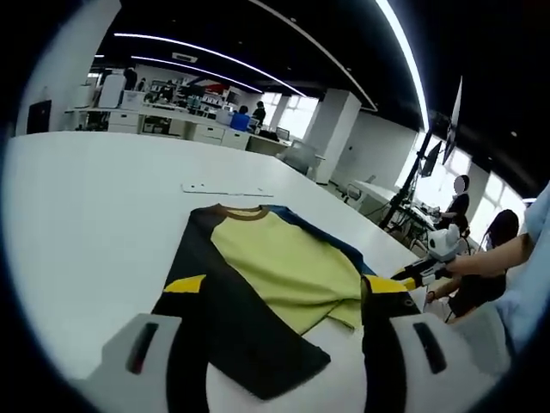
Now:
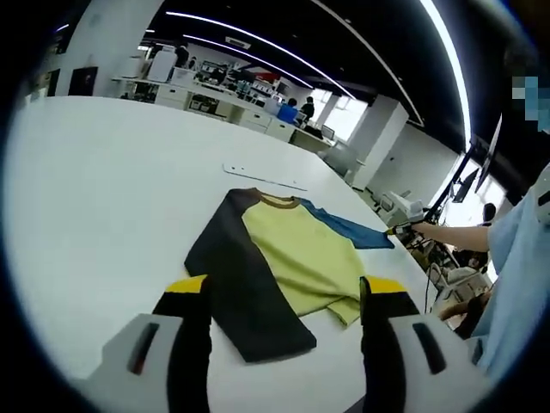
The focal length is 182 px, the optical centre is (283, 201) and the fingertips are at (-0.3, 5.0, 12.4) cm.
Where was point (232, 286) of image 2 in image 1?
[219, 321]
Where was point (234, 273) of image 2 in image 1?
[216, 305]
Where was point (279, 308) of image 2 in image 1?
[278, 332]
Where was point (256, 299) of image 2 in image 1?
[250, 330]
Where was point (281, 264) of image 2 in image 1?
[265, 283]
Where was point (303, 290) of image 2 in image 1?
[297, 305]
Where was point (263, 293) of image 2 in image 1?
[255, 321]
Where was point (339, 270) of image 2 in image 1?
[328, 274]
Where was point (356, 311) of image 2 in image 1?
[357, 310]
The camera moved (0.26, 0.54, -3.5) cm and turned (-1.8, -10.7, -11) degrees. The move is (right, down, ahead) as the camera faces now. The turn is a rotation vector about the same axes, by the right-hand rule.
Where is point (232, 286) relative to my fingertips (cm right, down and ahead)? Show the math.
Match in image 1: (219, 321)
Lens distortion: too large to triangulate
Depth by eye ≈ 21.5 cm
Right of the camera ≈ -6.8 cm
Down from the camera ≈ 11.3 cm
Offset = (right, down, depth) − fingertips = (-6.8, 11.3, 21.5) − (-0.3, 5.0, 12.4) = (-6.5, 6.3, 9.1) cm
Is that point where the fingertips would close? no
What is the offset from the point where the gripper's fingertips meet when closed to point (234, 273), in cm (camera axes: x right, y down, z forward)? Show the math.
Match in image 1: (216, 305)
Lens distortion: too large to triangulate
Depth by eye ≈ 23.1 cm
Right of the camera ≈ -6.9 cm
Down from the camera ≈ 9.9 cm
Offset = (right, down, depth) − fingertips = (-6.9, 9.9, 23.1) − (-0.3, 5.0, 12.4) = (-6.6, 4.9, 10.7) cm
Is that point where the fingertips would close? no
